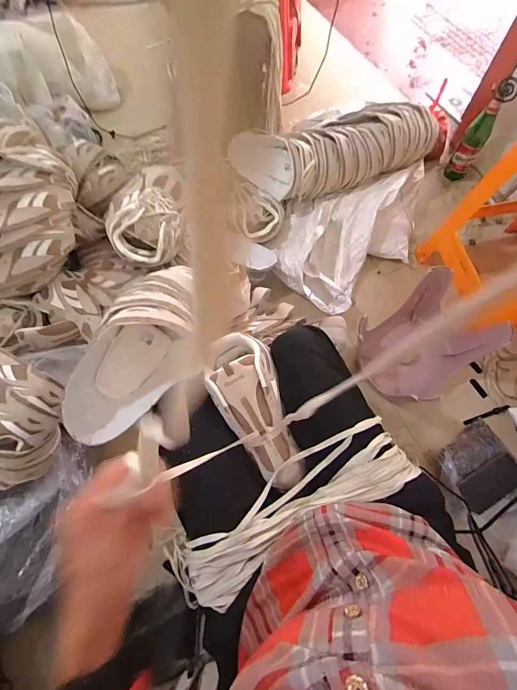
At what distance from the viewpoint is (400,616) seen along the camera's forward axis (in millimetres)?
227

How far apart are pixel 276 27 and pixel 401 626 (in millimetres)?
1291

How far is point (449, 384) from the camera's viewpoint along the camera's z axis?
98.5 centimetres

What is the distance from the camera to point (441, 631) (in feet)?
0.67

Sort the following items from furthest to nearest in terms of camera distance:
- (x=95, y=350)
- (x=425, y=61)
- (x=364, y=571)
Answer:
(x=425, y=61) > (x=95, y=350) > (x=364, y=571)

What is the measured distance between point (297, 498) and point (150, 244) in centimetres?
63.4

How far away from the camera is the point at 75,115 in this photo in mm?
1283

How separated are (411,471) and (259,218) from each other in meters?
0.81

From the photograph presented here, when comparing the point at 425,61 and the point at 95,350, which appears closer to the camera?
the point at 95,350

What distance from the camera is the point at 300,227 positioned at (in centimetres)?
102.6

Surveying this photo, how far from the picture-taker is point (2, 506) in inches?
27.47

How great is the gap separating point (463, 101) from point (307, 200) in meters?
0.93

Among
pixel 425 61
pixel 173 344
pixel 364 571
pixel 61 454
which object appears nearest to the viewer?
pixel 364 571

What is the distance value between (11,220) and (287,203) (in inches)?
29.44

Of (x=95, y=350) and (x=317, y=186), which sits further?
(x=317, y=186)

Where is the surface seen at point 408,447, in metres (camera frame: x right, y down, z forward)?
(0.387, 0.266, 0.870)

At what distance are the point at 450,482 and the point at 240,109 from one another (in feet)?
4.15

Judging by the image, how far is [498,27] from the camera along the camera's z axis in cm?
169.4

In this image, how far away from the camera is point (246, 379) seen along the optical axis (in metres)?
0.52

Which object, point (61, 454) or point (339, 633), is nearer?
point (339, 633)

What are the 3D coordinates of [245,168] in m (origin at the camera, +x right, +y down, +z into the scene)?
(-0.042, -0.567, 1.079)

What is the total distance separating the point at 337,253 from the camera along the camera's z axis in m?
1.05

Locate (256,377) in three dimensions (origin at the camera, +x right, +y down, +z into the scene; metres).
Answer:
(-0.004, 0.051, 0.519)
